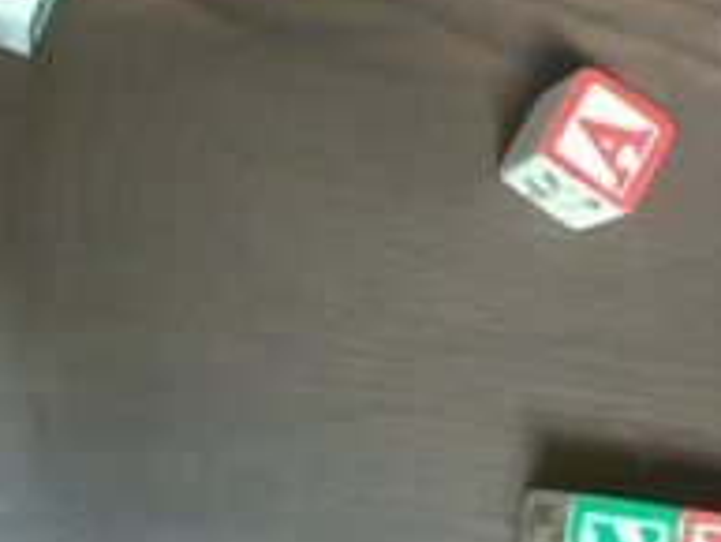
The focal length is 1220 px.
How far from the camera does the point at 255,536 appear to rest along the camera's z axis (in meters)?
0.312

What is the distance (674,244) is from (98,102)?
0.167 m

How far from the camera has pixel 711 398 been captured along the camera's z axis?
0.349 meters

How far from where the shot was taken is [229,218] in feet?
1.048

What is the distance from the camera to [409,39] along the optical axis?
339mm

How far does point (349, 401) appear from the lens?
0.322m

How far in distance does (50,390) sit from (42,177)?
0.177ft

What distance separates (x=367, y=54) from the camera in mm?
335

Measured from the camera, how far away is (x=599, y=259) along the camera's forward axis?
1.134ft

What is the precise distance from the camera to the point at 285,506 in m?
0.314

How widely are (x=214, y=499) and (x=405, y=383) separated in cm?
5.8

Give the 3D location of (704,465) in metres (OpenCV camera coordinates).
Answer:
(0.096, 0.054, 0.346)

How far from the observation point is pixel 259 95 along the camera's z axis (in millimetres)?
326

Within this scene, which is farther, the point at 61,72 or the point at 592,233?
the point at 592,233

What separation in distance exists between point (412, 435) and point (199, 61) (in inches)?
4.51

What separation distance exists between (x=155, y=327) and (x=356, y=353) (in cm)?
5.4

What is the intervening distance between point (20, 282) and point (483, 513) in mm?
135

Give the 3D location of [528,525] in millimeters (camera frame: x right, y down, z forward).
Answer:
(44, 66, 326)

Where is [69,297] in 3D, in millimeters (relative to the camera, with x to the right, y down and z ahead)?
(-74, 6, 307)

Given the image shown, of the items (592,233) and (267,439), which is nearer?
(267,439)
